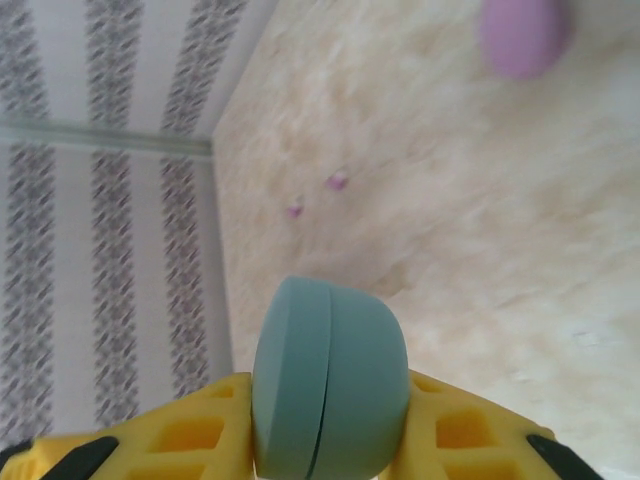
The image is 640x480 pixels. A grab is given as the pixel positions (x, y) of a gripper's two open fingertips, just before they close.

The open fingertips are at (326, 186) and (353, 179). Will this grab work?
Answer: Yes

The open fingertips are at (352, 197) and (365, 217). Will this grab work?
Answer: No

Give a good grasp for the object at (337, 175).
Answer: [[333, 170], [345, 194]]

